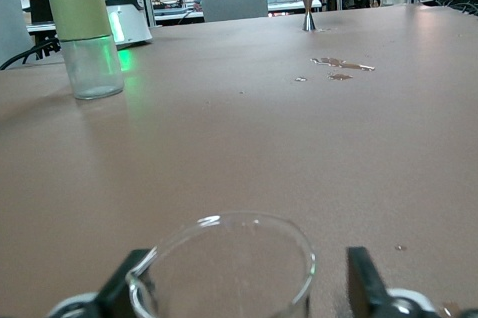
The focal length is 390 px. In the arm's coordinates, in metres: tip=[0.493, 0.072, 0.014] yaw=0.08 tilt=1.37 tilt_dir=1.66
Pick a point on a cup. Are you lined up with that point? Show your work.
Cup: at (224, 288)
Where the gripper would land if lowered vertically: (252, 271)
Gap right in the picture ≈ -0.011 m
Gap up in the picture ≈ -0.009 m
Picture right, in the arm's axes = (cos(yaw), sin(yaw)) = (cos(0.08), sin(0.08)) = (0.997, 0.080)
Picture up, in the arm's axes = (-sin(yaw), cos(yaw)) = (-0.080, 0.997)
Move = gap right * picture right + gap up * picture up = -0.011 * (0.997, 0.080) + (-0.009) * (-0.080, 0.997) = (-0.010, -0.010) m
New position = tip + move = (0.493, 0.072) + (-0.010, -0.010) = (0.483, 0.062) m
Length of the move = sqrt((-0.010)^2 + (-0.010)^2) = 0.014 m
Lined up (within 0.02 m)? 0.014 < 0.02, so yes
